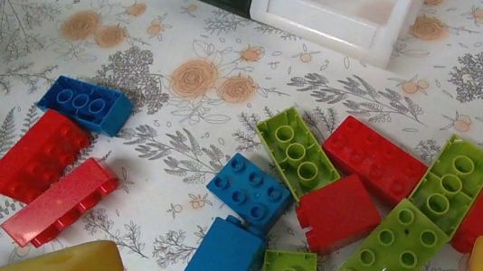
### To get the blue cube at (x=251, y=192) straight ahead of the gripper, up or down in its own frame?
down

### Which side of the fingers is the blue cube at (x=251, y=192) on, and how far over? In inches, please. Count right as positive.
-1.0

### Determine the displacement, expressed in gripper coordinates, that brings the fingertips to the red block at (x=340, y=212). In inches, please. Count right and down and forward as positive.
[1.1, 2.4, 3.7]

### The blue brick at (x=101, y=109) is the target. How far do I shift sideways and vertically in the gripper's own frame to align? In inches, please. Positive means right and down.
[-5.7, 1.3]

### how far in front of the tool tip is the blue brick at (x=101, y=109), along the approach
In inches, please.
7.0

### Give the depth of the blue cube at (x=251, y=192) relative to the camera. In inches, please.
8.9

